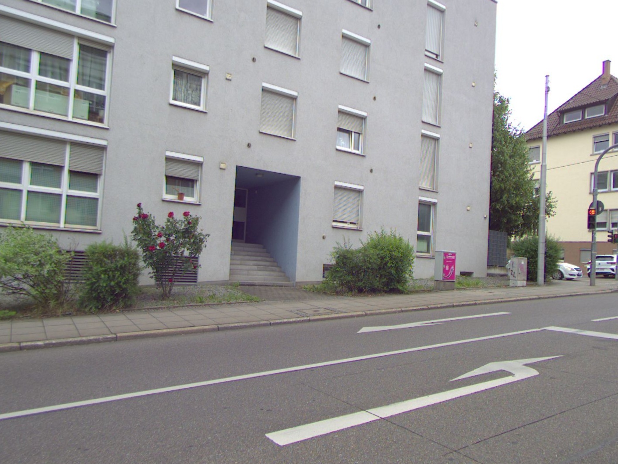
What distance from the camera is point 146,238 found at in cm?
1097

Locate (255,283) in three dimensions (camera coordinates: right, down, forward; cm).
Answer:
(-176, 161, 1389)

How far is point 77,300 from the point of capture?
8.75m

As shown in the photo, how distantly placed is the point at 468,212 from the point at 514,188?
3.75m

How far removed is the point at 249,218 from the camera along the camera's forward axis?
1793cm

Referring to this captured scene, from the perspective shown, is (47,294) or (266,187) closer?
(47,294)

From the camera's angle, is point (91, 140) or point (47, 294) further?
point (91, 140)

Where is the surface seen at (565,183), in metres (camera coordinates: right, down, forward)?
(21.06, -3.87, 37.53)

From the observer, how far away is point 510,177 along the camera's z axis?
22072 millimetres

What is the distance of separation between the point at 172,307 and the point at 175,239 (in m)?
1.78

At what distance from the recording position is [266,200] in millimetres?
16700

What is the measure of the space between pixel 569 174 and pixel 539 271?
21.9m

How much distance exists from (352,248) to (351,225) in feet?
9.81

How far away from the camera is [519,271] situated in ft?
57.6

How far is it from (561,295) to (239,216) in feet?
39.0

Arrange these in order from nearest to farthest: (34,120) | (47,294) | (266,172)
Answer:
1. (47,294)
2. (34,120)
3. (266,172)

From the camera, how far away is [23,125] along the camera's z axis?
10228 mm

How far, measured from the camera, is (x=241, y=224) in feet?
60.8

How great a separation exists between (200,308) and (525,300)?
30.8 feet

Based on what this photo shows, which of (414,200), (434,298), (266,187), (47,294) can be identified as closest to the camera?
(47,294)

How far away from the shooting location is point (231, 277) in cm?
1358

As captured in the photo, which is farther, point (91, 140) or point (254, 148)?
point (254, 148)

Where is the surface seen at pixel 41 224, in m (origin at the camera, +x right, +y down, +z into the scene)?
(-6.75, -0.19, 10.37)
